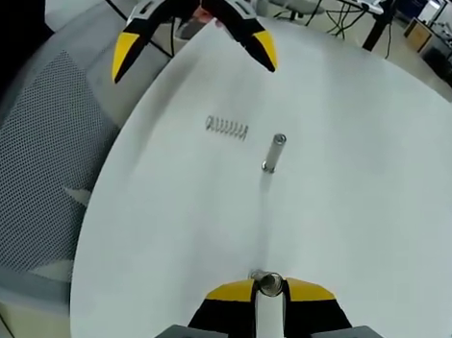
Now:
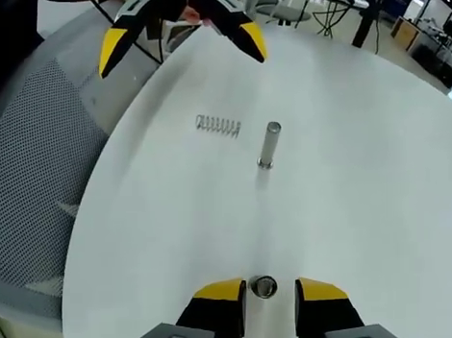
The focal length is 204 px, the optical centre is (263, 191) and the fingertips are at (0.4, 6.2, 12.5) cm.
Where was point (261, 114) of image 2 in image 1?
[268, 120]
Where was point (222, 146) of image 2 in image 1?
[230, 148]
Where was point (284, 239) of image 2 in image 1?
[282, 241]
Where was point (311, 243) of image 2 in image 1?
[306, 246]
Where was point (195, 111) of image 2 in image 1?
[205, 111]
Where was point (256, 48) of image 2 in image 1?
[267, 58]
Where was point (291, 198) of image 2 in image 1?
[291, 202]
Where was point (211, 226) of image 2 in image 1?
[216, 225]
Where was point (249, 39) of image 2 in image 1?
[261, 49]
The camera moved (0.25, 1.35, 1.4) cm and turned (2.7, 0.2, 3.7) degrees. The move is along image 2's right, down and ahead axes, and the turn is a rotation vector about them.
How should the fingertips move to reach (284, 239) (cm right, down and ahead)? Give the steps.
In image 1: (282, 241)
Lens distortion: small
Corrected for the turn = (282, 241) rotated by (-2.7, -0.2, -3.7) degrees = (285, 250)
Parallax in y = 250 − 239 = 11 px
Pixels from centre = 250 − 191 = 59 px
Depth = (focal length × move down − pixels from centre × move ahead) / parallax = (204 × 1.35 − 59 × 1.4) / 11 = (275.4 − 82.6) / 11 = 192.8 / 11 = 17.5 cm
Right of the camera = (x − centre x) × depth / focal length = (284 − 263) × 17.5 / 204 = 1.8 cm
Down from the camera = (y − centre y) × depth / focal length = (239 − 191) × 17.5 / 204 = 4.1 cm
Offset = (right, down, depth) − fingertips = (1.8, 4.1, 17.5) − (0.4, 6.2, 12.5) = (1.4, -2.1, 5.0) cm
Between the fingers? no
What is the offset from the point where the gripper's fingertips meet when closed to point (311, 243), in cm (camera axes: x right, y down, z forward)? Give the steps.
In image 1: (306, 246)
Lens distortion: small
Corrected for the turn = (306, 246) rotated by (-2.7, -0.2, -3.7) degrees = (310, 253)
Parallax in y = 253 − 243 = 10 px
Pixels from centre = 253 − 191 = 62 px
Depth = (focal length × move down − pixels from centre × move ahead) / parallax = (204 × 1.35 − 62 × 1.4) / 10 = (275.4 − 86.8) / 10 = 188.6 / 10 = 18.9 cm
Right of the camera ≈ 4.6 cm
Down from the camera ≈ 5.0 cm
Offset = (right, down, depth) − fingertips = (4.6, 5.0, 18.9) − (0.4, 6.2, 12.5) = (4.2, -1.2, 6.4) cm
Between the fingers? no
